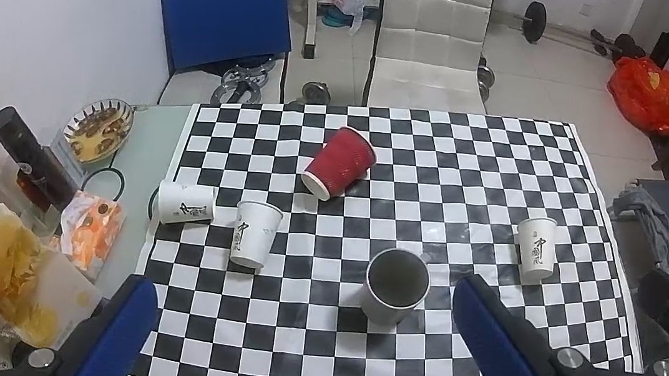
Was the camera aimed too far right to have the white paper cup at (184, 203) centred? yes
If the grey mug drifted to the left in the image, would it gain clearance from the white paper cup at (184, 203)? no
Rotate this image 180 degrees: would the white paper cup at (184, 203) then appear higher than the grey mug? no
If you scatter-plot the objects' pixel coordinates on matplotlib's default y-up axes without inverting them, which of the grey mug or the red paper cup at (340, 163) is plotted lower? the red paper cup
